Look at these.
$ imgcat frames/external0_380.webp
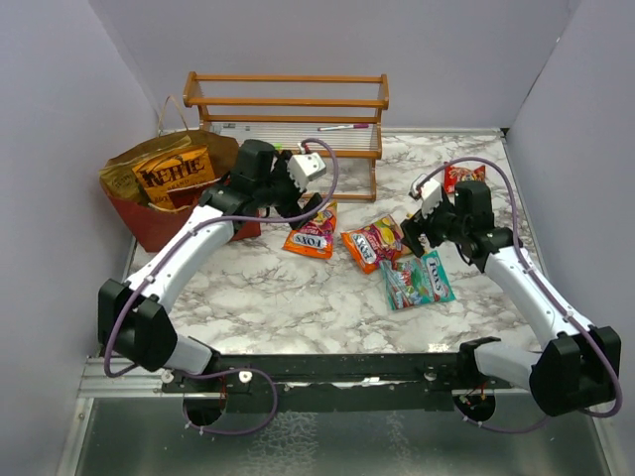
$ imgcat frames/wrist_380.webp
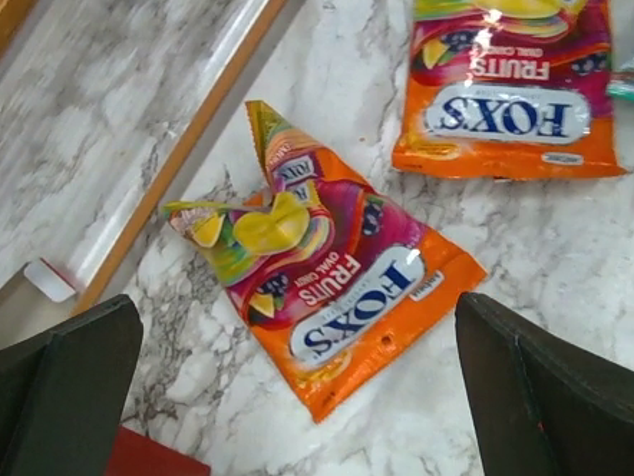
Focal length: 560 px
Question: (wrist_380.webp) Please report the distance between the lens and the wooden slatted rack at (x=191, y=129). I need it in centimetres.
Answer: 35.5 cm.

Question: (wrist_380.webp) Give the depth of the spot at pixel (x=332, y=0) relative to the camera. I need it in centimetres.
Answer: 38.6 cm.

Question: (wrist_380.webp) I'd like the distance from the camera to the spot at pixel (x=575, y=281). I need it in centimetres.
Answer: 34.0 cm.

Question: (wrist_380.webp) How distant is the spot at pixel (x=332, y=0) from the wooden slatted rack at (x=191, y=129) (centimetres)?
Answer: 13.4 cm.

